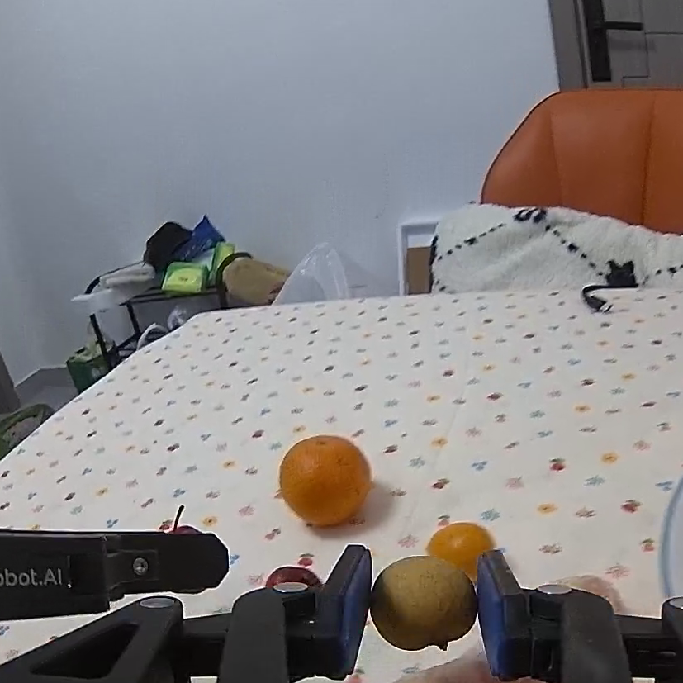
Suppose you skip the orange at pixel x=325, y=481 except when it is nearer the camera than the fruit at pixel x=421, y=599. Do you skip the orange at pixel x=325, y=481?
yes
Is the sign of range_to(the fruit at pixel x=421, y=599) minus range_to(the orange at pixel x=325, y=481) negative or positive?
negative
